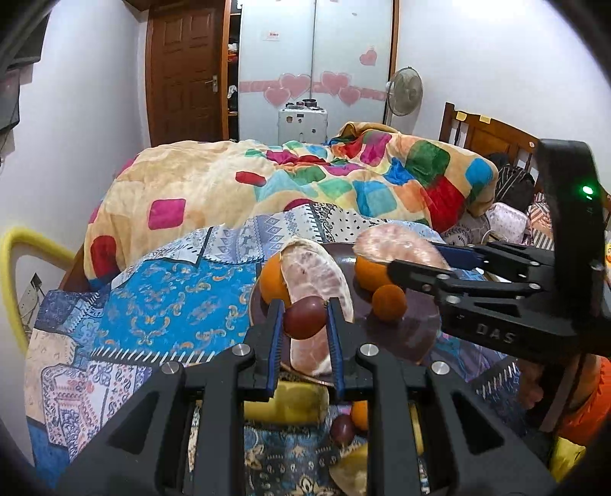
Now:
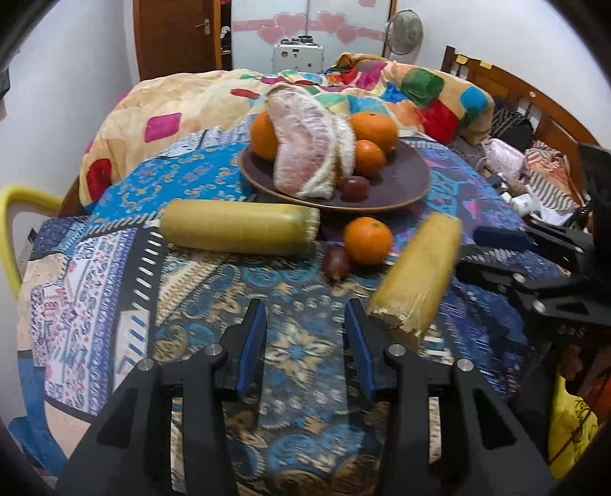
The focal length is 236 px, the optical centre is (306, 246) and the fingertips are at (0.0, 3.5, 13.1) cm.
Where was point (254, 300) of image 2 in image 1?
[273, 460]
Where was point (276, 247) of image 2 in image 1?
[293, 422]
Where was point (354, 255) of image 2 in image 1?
[358, 424]
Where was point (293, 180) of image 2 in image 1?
[309, 359]
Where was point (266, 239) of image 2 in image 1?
[285, 418]
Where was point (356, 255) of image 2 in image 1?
[360, 424]
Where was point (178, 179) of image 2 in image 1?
[186, 315]
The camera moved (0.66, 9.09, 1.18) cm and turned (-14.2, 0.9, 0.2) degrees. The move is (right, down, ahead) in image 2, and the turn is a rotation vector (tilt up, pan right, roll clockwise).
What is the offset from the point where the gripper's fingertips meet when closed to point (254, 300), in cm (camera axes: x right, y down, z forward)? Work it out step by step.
In image 1: (273, 460)
Lens distortion: too large to triangulate
Depth by eye ~ 11.9 cm
Right of the camera ~ -2.7 cm
Down from the camera ~ 2.9 cm
Offset = (right, down, depth) - fingertips = (-2.7, 2.9, 11.9) - (0.0, 3.5, 13.1) = (-2.7, -0.6, -1.2) cm
If I closed now, would that point be between the fingertips? maybe
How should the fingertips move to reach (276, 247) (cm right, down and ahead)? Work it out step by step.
In image 1: (293, 422)
Lens distortion: too large to triangulate
Depth by eye ~ 14.8 cm
Right of the camera = (x - centre x) * depth / focal length = (276 - 306) * 14.8 / 236 = -1.9 cm
Down from the camera = (y - centre y) * depth / focal length = (247 - 246) * 14.8 / 236 = 0.1 cm
Offset = (right, down, depth) - fingertips = (-1.9, 0.1, 14.8) - (0.0, 3.5, 13.1) = (-1.9, -3.4, 1.7) cm
If I closed now, would that point be between the fingertips? no
